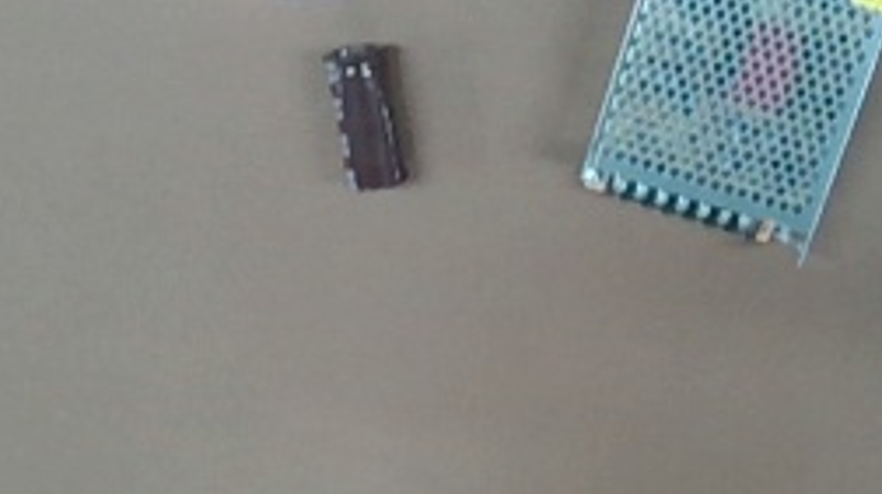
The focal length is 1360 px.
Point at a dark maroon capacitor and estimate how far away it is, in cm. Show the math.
Position in the image: (365, 120)
Edges: (360, 47), (374, 190)
Span in the image = sqrt((374 - 360)^2 + (190 - 47)^2) = 144 px
Real span ≈ 6.4 cm
Depth = focal length * real span / span in the image = 1360 * 6.4 / 144 = 60.4 cm
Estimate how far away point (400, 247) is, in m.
0.629
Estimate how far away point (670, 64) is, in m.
0.570
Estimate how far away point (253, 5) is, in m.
0.611
